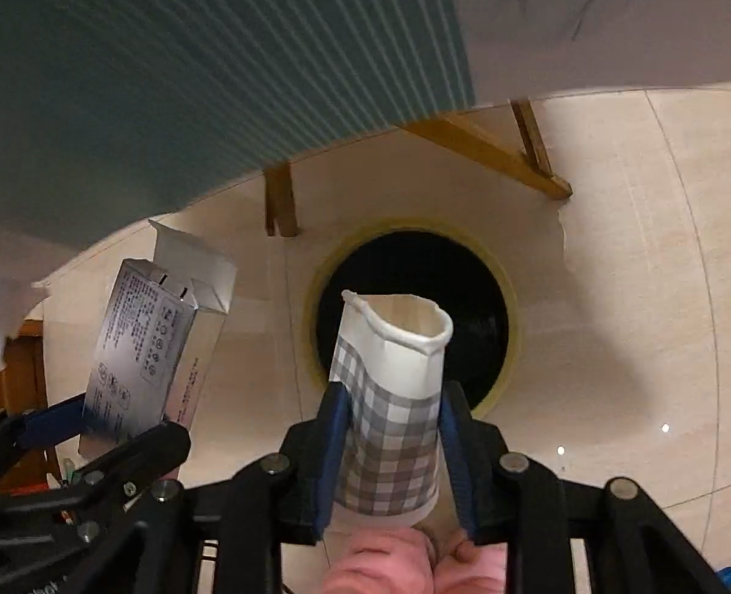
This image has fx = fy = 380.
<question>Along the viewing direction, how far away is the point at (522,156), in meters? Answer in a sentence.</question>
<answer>It's 0.408 m away.</answer>
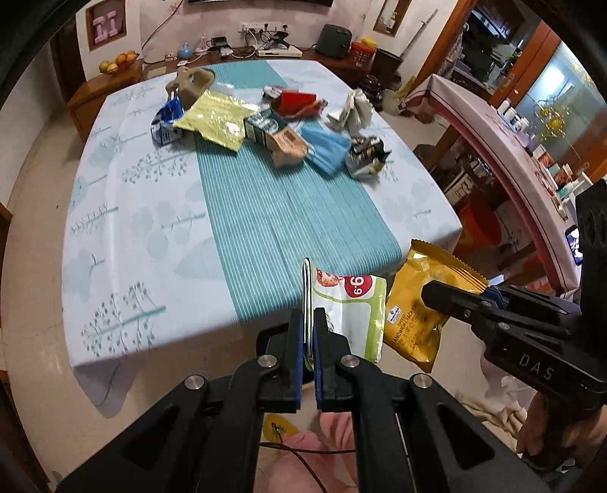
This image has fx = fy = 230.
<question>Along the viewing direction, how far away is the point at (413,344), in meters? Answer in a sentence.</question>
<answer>It's 0.139 m away.</answer>
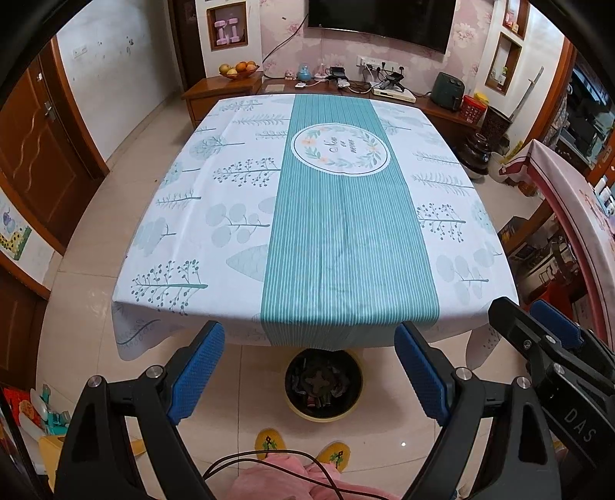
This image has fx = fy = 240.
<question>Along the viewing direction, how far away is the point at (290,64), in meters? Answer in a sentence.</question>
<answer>It's 1.377 m away.</answer>
